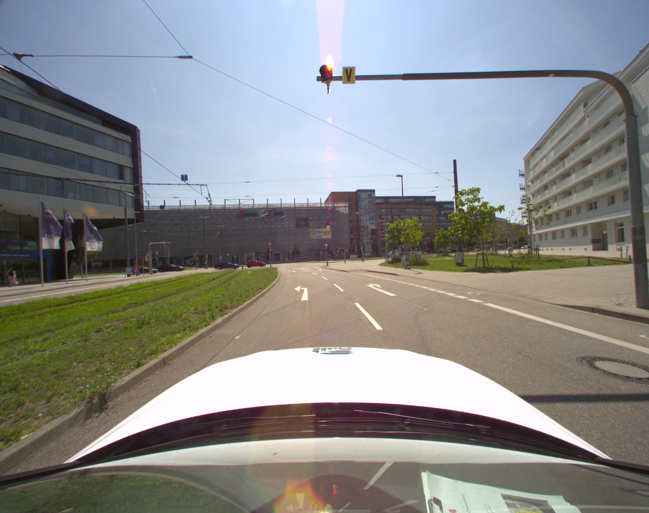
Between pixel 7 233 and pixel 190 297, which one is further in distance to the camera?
pixel 7 233

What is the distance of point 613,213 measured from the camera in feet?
90.5

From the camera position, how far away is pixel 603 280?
29.5 ft

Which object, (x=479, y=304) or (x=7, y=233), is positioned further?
(x=7, y=233)

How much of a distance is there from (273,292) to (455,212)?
15.7 metres

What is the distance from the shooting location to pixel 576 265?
15045 millimetres

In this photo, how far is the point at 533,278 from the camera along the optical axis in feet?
35.7

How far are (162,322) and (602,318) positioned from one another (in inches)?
393

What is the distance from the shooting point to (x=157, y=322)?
5947 mm

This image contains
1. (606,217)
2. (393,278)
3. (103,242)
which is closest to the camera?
(393,278)

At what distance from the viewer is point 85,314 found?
7.47 meters

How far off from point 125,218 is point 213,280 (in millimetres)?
21897

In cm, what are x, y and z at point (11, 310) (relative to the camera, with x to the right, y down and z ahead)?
(-1151, 199, 880)

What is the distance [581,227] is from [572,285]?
39.4 meters

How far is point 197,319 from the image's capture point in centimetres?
615

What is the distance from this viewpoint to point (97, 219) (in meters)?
34.5

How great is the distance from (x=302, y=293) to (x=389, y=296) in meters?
3.68

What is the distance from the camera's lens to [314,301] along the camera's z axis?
846 cm

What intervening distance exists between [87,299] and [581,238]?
54.5 meters

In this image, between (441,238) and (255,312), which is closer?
(255,312)

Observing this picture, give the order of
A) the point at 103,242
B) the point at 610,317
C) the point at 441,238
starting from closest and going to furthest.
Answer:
the point at 610,317, the point at 103,242, the point at 441,238

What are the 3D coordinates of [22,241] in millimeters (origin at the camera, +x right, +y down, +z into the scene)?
(-37553, -1635, 29785)

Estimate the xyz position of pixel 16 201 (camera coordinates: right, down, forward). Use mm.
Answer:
(-32710, -5537, 25419)
